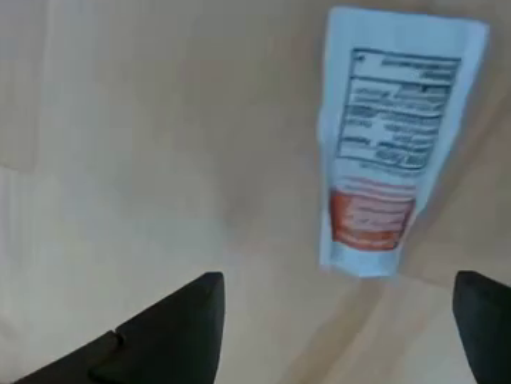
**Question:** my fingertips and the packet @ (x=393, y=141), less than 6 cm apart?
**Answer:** Yep

